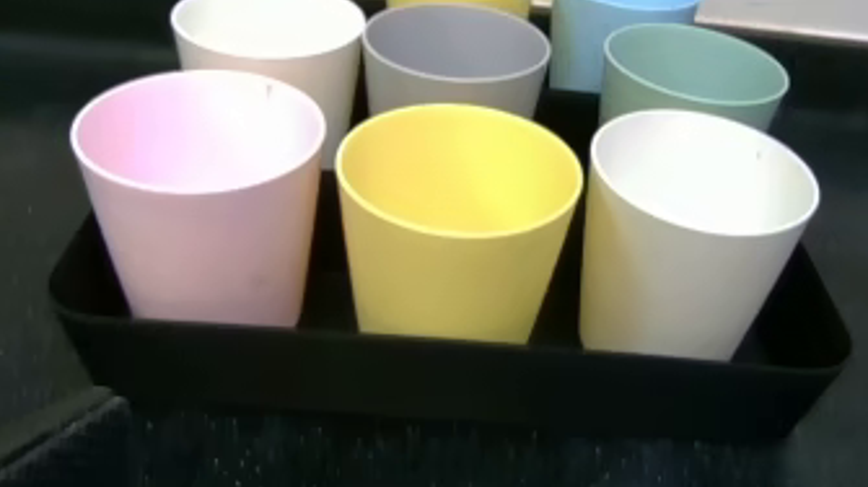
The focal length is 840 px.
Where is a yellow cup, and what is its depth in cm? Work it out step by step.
Position in the image: (459, 174)
Opposite edges: (448, 335), (464, 107)
Span in pixels = √((464 − 448)² + (335 − 107)²) = 229 px
Actual span ≈ 7.6 cm
Depth = focal length × actual span ÷ span in pixels = 840 × 7.6 ÷ 229 = 27.9 cm
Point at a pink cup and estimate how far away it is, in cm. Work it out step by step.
Position in the image: (200, 138)
Opposite edges: (187, 320), (201, 72)
Span in pixels = √((201 − 187)² + (320 − 72)²) = 248 px
Actual span ≈ 8.2 cm
Depth = focal length × actual span ÷ span in pixels = 840 × 8.2 ÷ 248 = 27.8 cm
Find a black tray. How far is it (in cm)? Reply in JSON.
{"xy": [319, 369], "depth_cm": 26.2}
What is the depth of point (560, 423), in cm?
27.7
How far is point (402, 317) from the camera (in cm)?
25.6
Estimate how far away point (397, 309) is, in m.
0.26
